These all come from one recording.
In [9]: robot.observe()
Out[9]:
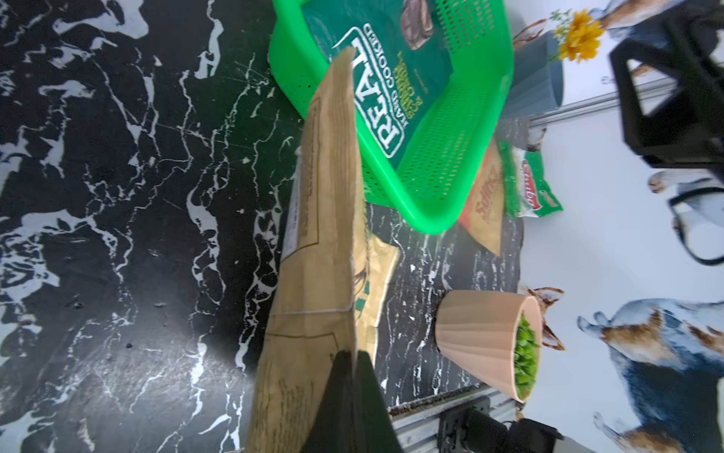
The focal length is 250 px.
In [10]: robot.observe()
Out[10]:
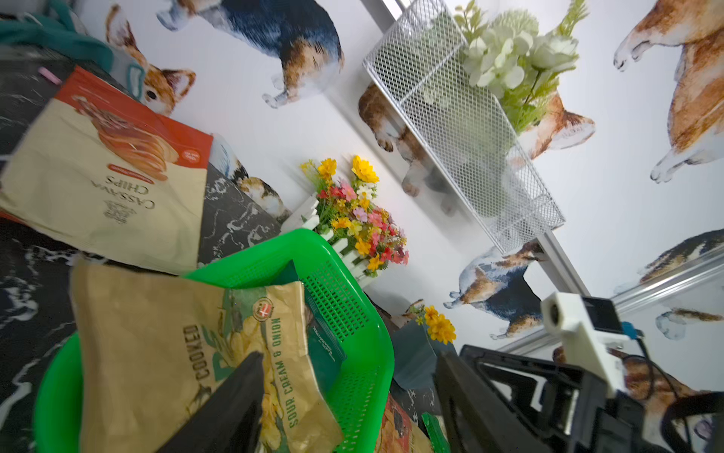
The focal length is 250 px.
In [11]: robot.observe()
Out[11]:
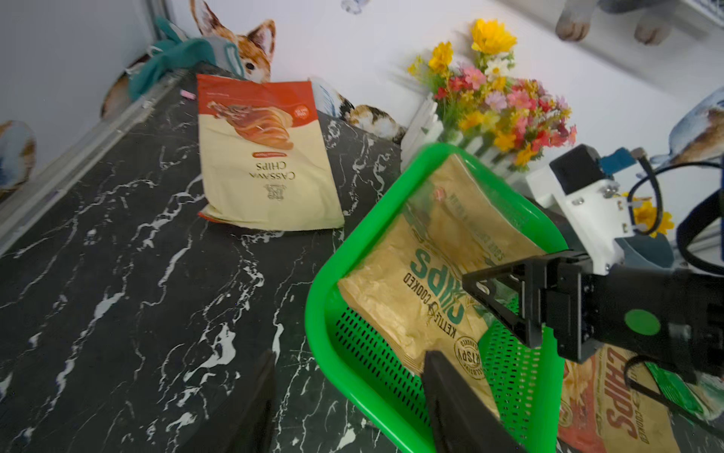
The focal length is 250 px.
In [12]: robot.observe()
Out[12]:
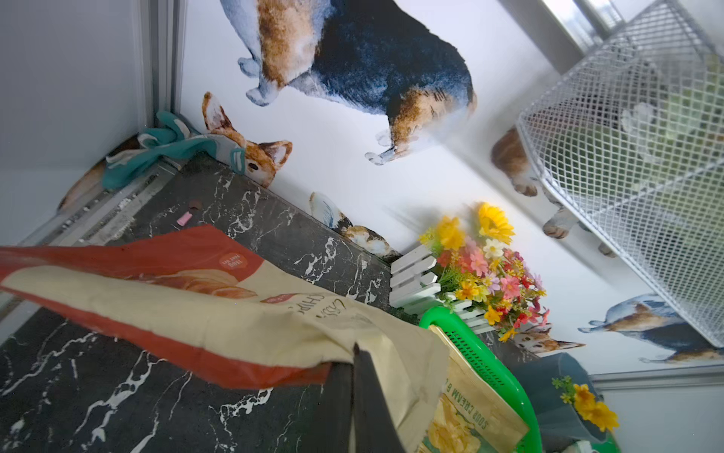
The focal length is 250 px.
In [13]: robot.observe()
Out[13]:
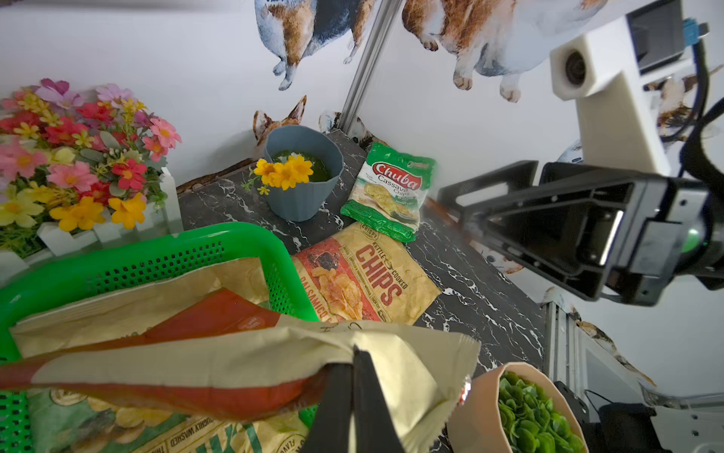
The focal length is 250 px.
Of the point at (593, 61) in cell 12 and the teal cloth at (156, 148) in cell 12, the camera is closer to the point at (593, 61) in cell 12.
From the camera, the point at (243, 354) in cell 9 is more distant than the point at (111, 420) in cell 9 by 5.4 centimetres.
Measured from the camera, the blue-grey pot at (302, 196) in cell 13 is 42.0 centimetres away.
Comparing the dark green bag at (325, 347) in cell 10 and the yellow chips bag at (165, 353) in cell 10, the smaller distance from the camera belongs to the yellow chips bag.
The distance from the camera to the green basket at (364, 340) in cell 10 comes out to 46.5 centimetres.
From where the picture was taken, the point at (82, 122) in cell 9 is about 15.9 centimetres away.
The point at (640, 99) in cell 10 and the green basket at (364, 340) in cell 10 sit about 63.8 centimetres from each other.
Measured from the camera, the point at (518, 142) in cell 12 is 34.2 centimetres away.
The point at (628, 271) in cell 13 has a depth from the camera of 14.4 centimetres.
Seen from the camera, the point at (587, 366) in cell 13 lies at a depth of 57.4 centimetres.
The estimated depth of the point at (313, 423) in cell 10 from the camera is 28.4 centimetres.
